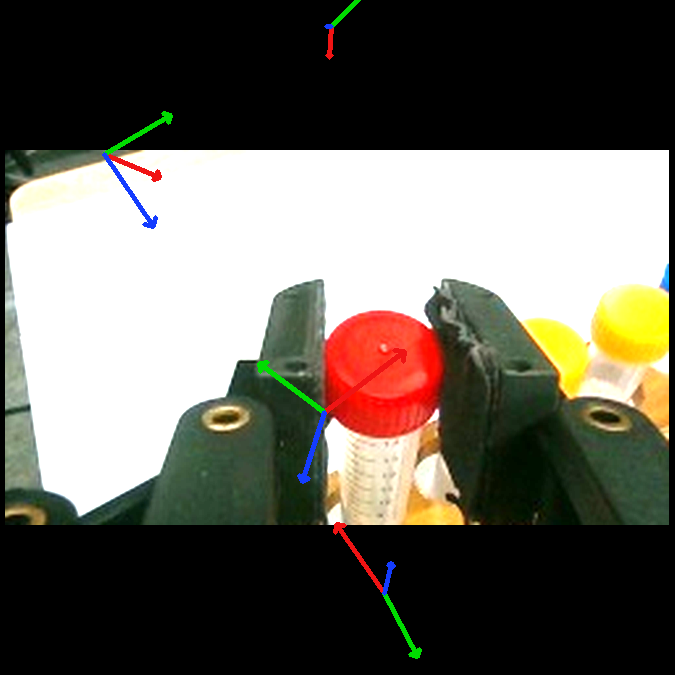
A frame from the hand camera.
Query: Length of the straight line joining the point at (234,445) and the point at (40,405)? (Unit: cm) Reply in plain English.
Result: In the real scene, the point at (234,445) and the point at (40,405) are separated by 27.4 cm, point to point.
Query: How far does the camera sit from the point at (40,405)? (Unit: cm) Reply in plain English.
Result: From the viewpoint of this photo, the point at (40,405) is 29.8 cm away.
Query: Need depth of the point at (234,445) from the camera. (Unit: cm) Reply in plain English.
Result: Judging by eye, the point at (234,445) is 6.7 cm from the camera.
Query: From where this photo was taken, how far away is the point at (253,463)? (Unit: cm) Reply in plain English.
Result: In this image, the depth of the point at (253,463) is roughly 6.4 cm.
